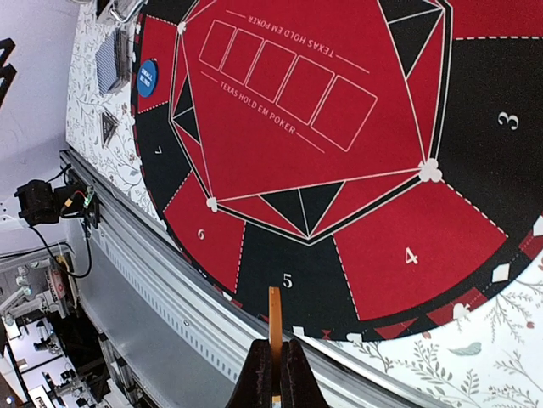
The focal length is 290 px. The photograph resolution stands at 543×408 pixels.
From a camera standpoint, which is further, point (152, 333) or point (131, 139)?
point (152, 333)

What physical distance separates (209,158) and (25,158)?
2.163 ft

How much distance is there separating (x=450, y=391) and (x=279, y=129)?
27.2 centimetres

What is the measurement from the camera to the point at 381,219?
7.72 inches

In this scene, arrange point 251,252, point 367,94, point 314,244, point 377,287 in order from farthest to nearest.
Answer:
point 251,252 > point 314,244 > point 377,287 > point 367,94

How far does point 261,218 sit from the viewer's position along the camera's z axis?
260 mm

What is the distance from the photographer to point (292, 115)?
8.69 inches

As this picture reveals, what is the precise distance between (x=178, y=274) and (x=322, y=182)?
252mm

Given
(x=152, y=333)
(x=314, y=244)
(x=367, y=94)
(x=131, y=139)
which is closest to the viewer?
(x=367, y=94)

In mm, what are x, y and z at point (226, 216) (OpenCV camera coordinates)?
(-47, 14, 286)

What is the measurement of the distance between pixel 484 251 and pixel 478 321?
5.7cm

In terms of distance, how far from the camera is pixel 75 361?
2616 millimetres

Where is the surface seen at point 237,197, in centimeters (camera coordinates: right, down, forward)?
(-3.4, -0.4, 27.3)

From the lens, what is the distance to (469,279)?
16.3cm

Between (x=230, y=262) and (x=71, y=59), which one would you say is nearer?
(x=230, y=262)

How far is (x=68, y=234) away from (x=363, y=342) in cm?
85.9

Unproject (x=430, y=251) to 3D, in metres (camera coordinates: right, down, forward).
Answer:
(0.109, 0.034, 0.178)

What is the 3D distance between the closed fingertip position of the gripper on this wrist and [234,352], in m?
0.281

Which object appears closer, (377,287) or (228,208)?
(377,287)

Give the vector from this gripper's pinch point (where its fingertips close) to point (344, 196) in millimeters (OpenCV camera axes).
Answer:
(51, -56, 117)

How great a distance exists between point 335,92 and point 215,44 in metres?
0.139

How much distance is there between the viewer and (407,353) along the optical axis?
201 millimetres

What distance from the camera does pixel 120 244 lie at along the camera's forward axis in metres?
0.471

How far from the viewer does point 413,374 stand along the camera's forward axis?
0.200m

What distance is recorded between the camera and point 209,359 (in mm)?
369

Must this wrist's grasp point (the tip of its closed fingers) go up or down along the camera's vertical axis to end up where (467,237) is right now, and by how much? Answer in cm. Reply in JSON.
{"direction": "up", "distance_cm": 2.9}

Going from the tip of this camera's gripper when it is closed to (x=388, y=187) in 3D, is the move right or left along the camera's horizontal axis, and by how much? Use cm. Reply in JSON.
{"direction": "right", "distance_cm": 7.8}
